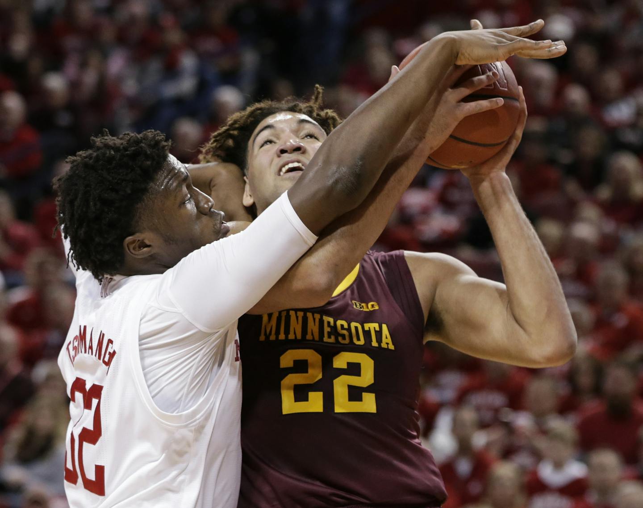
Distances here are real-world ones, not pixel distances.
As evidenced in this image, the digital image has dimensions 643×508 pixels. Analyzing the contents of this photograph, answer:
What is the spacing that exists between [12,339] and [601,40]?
853 centimetres

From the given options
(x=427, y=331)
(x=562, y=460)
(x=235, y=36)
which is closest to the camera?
(x=427, y=331)

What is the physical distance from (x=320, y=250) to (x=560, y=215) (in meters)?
7.19

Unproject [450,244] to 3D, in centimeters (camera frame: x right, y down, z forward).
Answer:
(136, -10, 920)

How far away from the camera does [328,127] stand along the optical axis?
3639 millimetres

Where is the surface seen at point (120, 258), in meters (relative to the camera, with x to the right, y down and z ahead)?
(-0.61, 0.01, 2.62)

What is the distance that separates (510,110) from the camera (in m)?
2.81

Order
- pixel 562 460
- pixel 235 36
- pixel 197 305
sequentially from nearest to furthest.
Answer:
pixel 197 305, pixel 562 460, pixel 235 36

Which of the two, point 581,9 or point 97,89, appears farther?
point 581,9

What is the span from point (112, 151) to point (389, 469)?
52.1 inches

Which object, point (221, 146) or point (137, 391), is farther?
point (221, 146)

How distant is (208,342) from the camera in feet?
8.20

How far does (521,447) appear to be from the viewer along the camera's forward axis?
22.7ft

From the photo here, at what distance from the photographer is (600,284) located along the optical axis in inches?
309

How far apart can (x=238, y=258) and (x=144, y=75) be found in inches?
361

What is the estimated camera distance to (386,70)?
440 inches

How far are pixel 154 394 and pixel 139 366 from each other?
0.30ft

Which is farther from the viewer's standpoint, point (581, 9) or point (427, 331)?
point (581, 9)

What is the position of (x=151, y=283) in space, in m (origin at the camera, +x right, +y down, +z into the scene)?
(-0.50, 0.09, 2.56)

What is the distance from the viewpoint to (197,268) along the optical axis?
7.89 ft

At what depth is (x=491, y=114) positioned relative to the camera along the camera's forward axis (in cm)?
277

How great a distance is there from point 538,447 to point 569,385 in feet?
3.20

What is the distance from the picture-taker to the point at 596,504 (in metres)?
6.23
